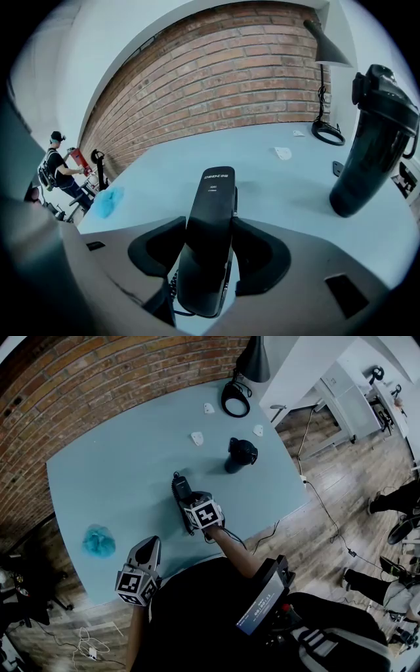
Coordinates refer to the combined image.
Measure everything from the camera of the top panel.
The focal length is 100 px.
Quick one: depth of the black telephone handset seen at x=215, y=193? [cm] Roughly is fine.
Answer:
Maybe 11cm.
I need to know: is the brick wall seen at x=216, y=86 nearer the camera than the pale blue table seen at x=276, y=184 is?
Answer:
Nope.
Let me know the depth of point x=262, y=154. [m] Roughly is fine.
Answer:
The camera is 0.28m from point x=262, y=154.
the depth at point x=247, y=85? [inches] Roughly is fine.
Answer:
15in or so.
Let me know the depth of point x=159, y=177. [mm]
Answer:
Looks like 336mm.
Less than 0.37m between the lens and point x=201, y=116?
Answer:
Nope.
